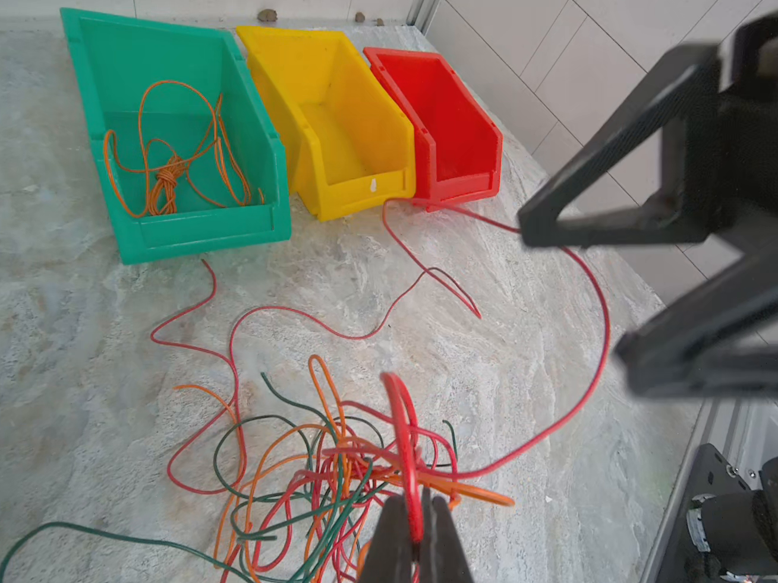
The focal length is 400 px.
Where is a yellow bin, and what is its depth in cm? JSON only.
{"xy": [339, 121], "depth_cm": 46.8}
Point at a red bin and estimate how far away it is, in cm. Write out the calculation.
Pixel: (457, 133)
Edges: (418, 51), (471, 200)
Span in the image = sqrt((471 - 418)^2 + (200 - 51)^2) = 158 px
True span: about 18.1 cm
Distance = focal length * true span / span in the image = 400 * 18.1 / 158 = 45.8 cm
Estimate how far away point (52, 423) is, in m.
0.23
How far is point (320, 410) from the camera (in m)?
0.30
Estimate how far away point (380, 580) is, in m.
0.07
